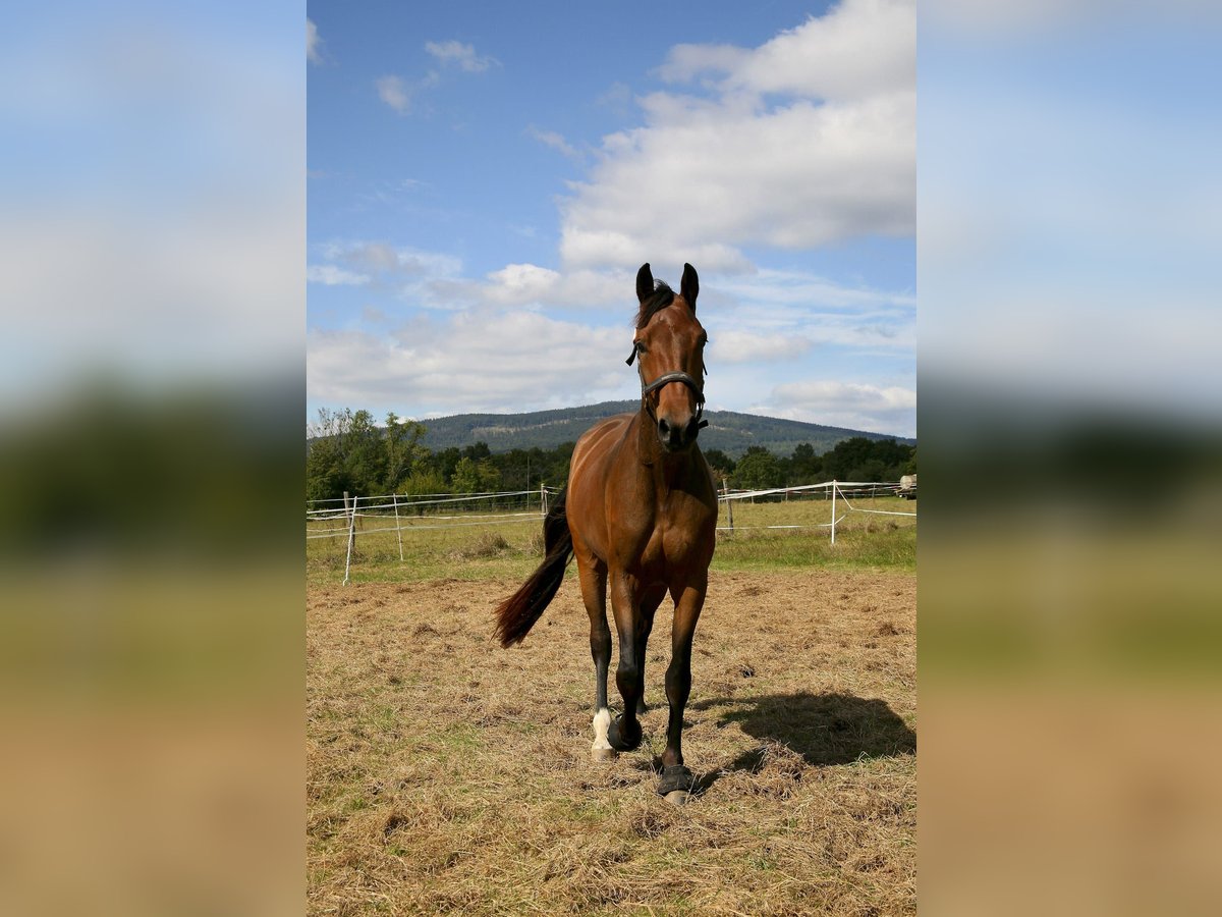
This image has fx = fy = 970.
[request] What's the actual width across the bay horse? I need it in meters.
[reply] roughly 0.70 meters
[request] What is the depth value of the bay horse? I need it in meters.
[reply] Estimated at 3.95 meters.
